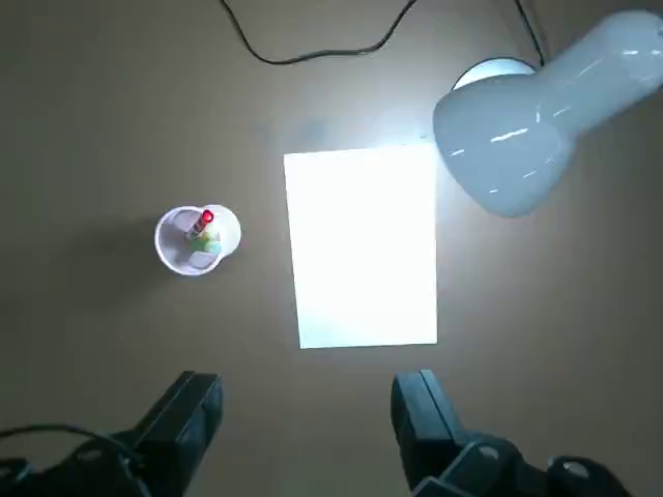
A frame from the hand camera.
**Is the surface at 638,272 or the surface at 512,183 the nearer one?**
the surface at 512,183

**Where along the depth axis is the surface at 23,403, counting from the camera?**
26.3 inches

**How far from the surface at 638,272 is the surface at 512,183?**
17.8 inches

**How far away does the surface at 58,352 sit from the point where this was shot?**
25.5 inches

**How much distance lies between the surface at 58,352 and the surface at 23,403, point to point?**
4.6 inches

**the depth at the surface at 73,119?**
22.7 inches

